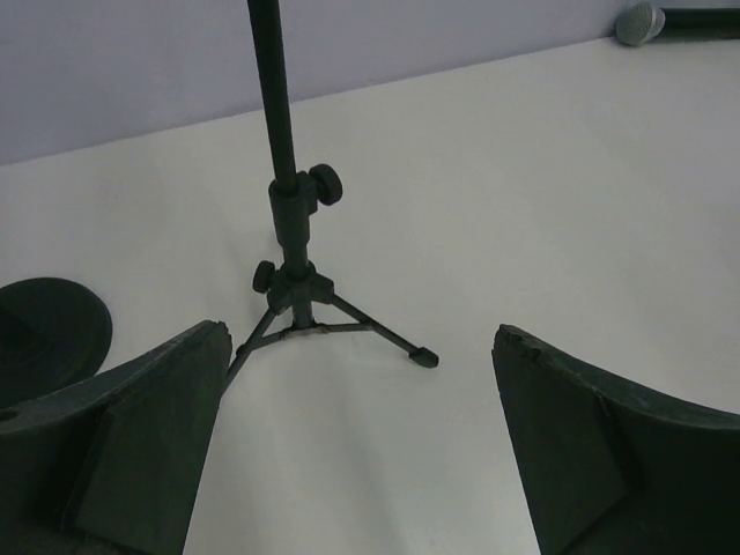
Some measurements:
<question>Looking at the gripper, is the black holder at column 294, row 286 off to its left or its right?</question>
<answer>Left.</answer>
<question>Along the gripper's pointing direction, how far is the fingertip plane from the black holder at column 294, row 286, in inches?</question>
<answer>3.7 inches.</answer>
